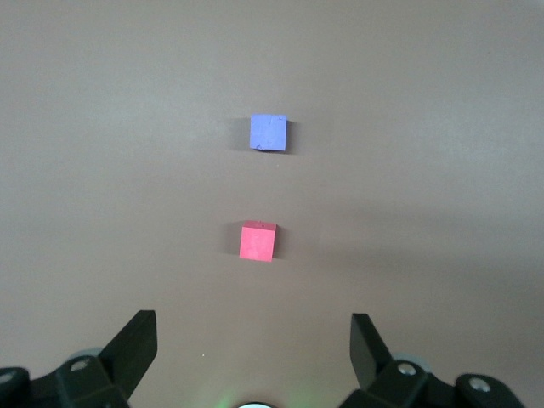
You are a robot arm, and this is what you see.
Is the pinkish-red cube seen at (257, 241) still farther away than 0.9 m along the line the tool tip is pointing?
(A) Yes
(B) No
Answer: B
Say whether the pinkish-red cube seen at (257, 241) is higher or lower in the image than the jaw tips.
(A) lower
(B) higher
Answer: B
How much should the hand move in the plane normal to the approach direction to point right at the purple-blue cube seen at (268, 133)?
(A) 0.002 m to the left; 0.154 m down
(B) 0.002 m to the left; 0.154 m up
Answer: B
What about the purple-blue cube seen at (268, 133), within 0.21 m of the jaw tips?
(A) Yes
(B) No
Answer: B
